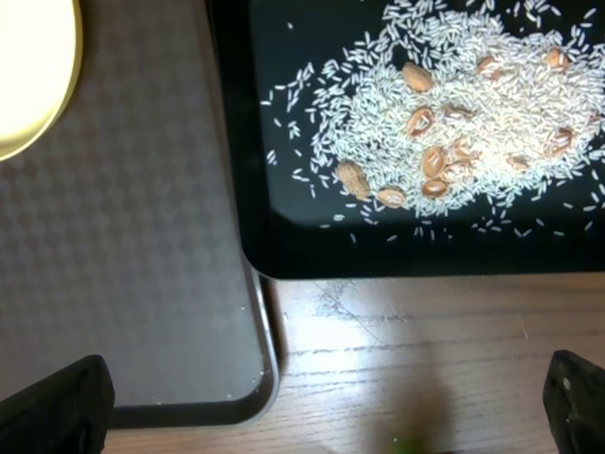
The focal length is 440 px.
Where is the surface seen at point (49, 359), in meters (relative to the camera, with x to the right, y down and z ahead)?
(-0.208, 0.109, 0.366)

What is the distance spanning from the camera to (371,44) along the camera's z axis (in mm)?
262

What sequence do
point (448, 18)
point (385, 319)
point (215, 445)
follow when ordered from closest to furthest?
point (448, 18)
point (385, 319)
point (215, 445)

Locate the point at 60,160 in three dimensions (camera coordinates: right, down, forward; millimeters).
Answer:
(-172, -47, 318)

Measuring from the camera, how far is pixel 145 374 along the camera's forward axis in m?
0.354

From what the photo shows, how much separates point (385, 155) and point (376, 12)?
8.3cm

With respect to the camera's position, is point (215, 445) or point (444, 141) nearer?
point (444, 141)

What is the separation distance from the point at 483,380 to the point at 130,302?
0.268 metres

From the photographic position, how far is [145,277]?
1.084 feet

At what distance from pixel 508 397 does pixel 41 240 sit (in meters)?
0.365

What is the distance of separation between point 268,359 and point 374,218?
0.431 feet

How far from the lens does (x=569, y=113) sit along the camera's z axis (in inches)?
9.89

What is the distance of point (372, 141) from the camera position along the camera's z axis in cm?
27.6

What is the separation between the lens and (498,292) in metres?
0.290

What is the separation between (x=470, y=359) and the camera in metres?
0.306

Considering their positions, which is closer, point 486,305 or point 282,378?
point 486,305

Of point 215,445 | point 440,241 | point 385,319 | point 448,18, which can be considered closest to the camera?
point 448,18

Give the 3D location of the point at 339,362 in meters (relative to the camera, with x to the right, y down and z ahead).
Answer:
(0.027, 0.100, 0.324)

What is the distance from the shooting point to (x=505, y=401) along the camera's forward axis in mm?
309

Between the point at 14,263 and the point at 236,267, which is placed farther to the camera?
the point at 14,263

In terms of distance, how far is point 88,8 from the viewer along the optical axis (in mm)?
287

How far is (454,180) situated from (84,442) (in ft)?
0.794

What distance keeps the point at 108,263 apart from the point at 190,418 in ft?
0.452
